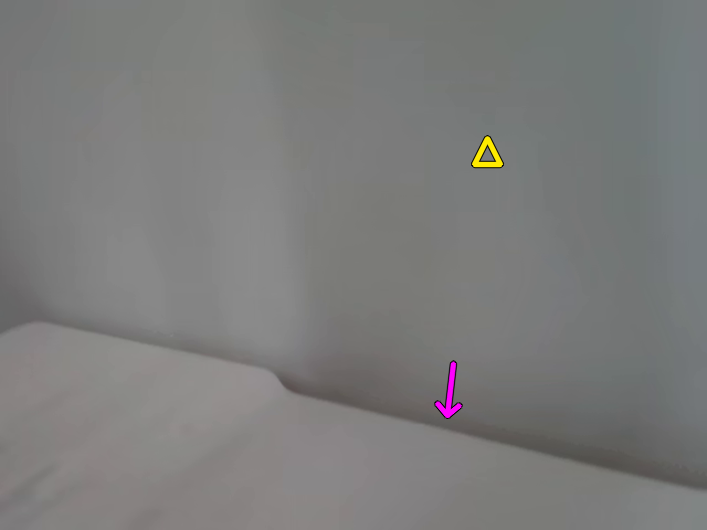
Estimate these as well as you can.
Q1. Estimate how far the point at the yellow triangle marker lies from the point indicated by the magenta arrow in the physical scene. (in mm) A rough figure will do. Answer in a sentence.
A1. It's about 216 mm.

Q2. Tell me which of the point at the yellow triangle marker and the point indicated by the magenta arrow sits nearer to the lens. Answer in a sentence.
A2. The point at the yellow triangle marker is nearer.

